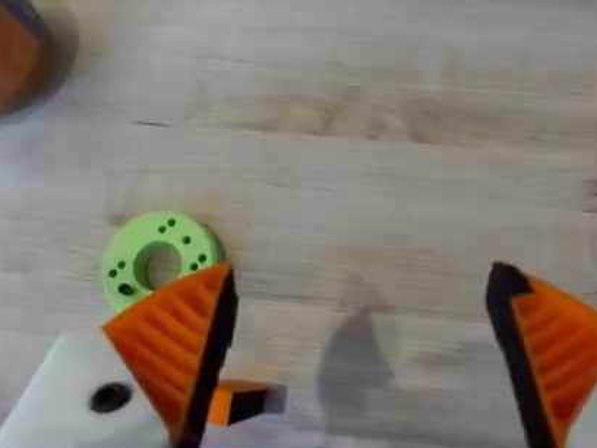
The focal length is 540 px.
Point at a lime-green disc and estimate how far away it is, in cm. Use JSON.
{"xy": [164, 227], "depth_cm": 41.0}
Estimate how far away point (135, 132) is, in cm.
44.6
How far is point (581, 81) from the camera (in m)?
0.423
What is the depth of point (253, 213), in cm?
42.3
